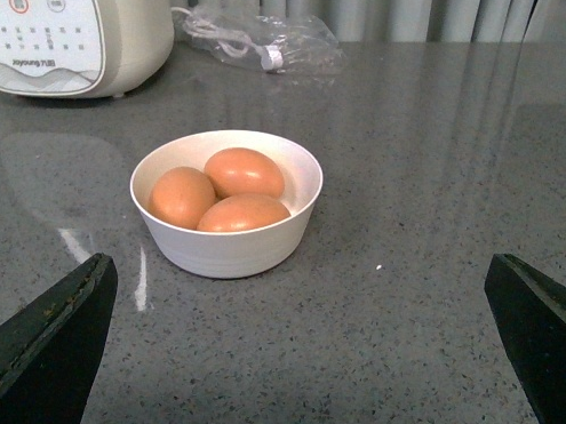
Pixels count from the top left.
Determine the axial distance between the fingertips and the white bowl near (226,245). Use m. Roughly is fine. 0.11m.
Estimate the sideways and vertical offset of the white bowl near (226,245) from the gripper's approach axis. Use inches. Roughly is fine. 1in left; 3in down.
